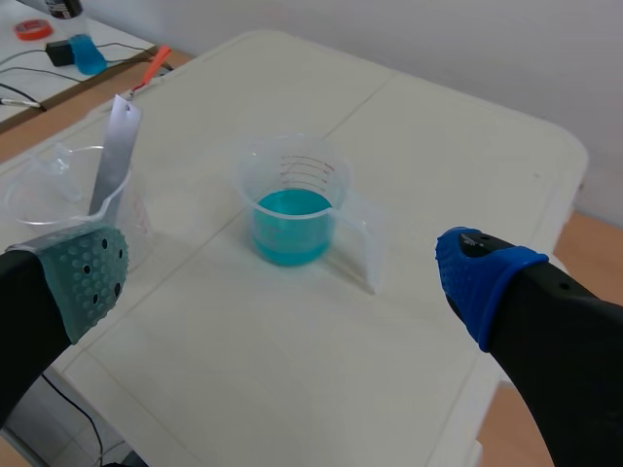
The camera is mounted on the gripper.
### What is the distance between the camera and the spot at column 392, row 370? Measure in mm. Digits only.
293

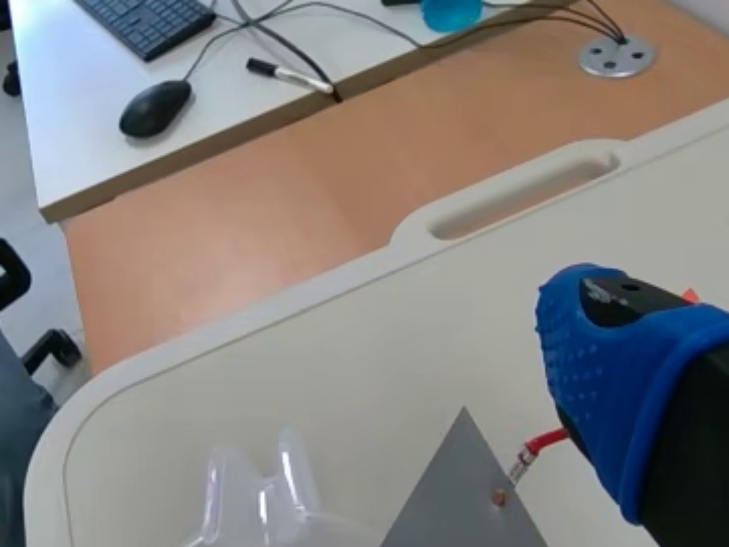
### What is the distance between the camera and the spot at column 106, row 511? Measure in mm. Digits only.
325

